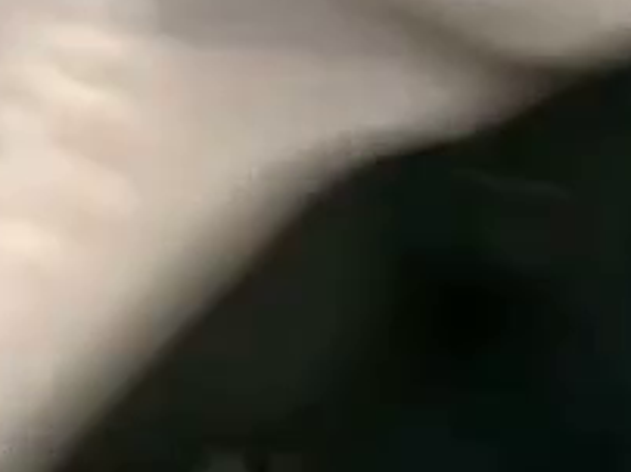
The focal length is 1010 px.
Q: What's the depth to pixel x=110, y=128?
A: I'd estimate 19.7cm.
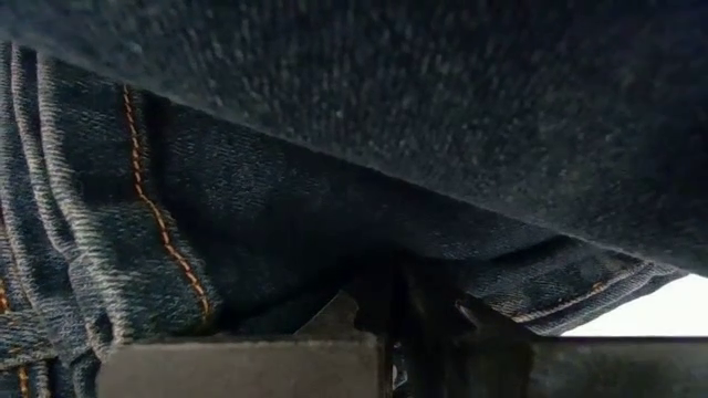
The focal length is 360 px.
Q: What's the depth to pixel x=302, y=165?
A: I'd estimate 9.2cm.
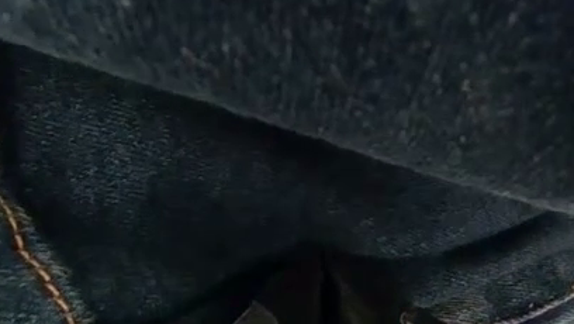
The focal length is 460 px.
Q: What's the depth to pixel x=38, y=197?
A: I'd estimate 8.7cm.
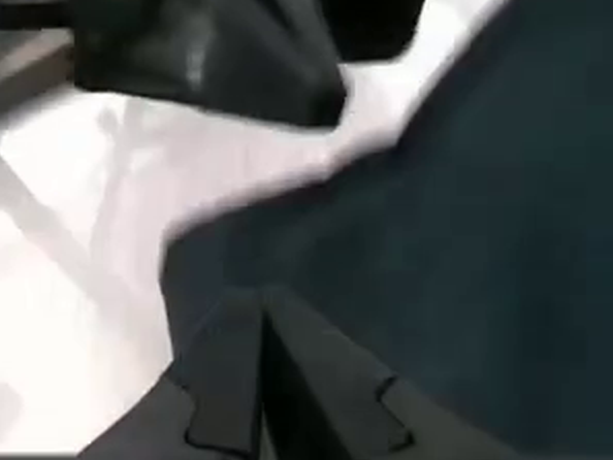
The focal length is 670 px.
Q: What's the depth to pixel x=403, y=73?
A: I'd estimate 42.5cm.
